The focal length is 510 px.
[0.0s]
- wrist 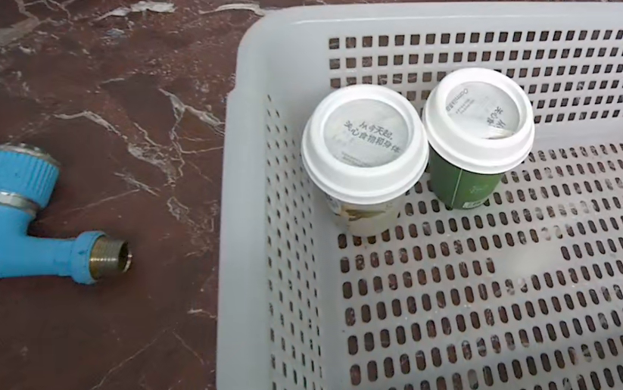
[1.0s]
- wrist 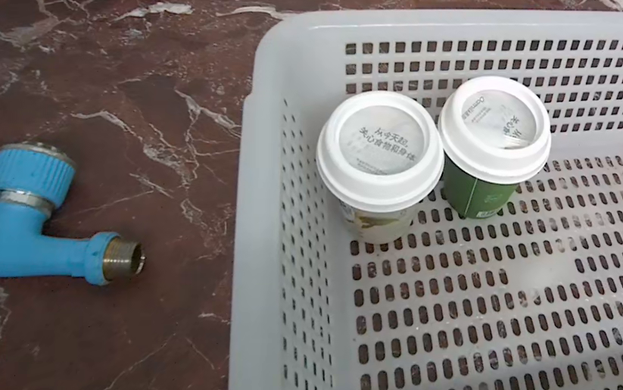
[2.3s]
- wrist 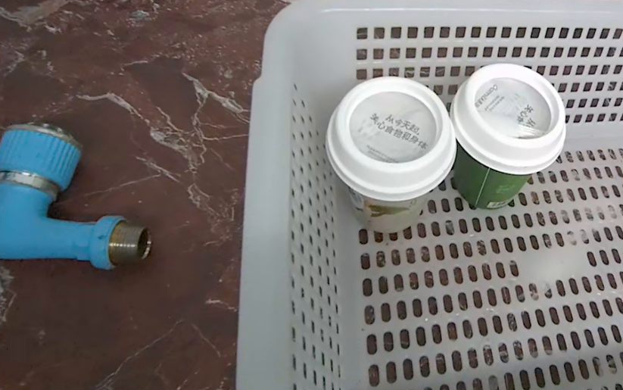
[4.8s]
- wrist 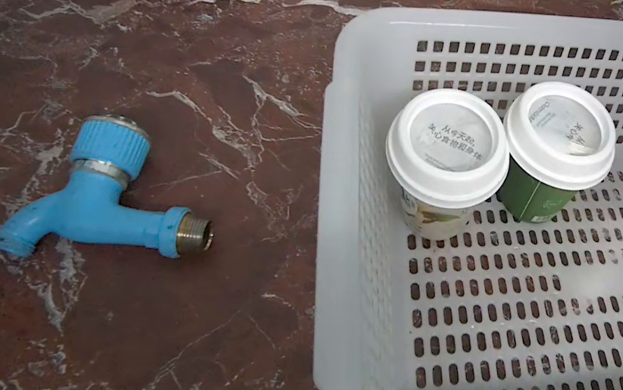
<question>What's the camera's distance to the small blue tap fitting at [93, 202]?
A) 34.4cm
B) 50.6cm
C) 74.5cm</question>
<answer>A) 34.4cm</answer>
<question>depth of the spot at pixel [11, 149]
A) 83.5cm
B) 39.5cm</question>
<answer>B) 39.5cm</answer>
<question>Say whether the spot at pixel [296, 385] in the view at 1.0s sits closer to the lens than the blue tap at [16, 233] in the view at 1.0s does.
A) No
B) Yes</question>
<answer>B) Yes</answer>
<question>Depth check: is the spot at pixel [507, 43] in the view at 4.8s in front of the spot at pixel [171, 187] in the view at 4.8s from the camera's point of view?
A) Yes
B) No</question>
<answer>A) Yes</answer>
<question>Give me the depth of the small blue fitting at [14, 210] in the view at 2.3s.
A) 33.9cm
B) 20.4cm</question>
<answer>A) 33.9cm</answer>
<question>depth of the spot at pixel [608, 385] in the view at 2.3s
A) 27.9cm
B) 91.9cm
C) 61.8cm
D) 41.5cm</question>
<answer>A) 27.9cm</answer>
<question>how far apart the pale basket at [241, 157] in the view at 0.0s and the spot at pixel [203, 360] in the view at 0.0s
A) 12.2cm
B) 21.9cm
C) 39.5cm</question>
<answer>A) 12.2cm</answer>
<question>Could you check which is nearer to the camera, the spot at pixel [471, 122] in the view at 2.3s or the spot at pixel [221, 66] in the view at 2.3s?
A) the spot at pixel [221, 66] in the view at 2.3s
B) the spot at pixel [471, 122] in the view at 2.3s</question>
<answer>B) the spot at pixel [471, 122] in the view at 2.3s</answer>
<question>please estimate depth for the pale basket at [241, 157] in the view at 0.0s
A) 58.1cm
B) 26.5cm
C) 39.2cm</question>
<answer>B) 26.5cm</answer>
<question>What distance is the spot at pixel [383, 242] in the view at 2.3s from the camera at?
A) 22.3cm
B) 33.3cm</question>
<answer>B) 33.3cm</answer>
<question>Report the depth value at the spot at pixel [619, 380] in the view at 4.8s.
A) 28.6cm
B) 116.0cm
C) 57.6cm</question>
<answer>A) 28.6cm</answer>
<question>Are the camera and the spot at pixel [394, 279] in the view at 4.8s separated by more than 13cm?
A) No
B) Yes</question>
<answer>B) Yes</answer>
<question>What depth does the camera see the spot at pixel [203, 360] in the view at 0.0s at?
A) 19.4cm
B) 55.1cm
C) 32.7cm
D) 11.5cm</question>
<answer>C) 32.7cm</answer>
